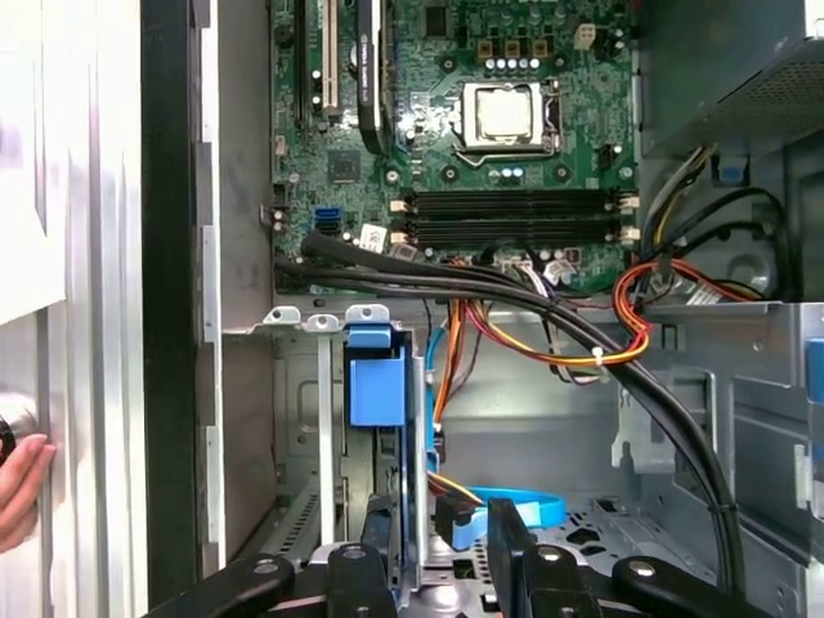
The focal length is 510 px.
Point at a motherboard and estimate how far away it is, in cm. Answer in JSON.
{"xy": [447, 129], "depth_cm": 34.4}
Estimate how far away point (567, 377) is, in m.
0.30
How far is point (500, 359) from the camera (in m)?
0.36
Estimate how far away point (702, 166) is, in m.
0.33
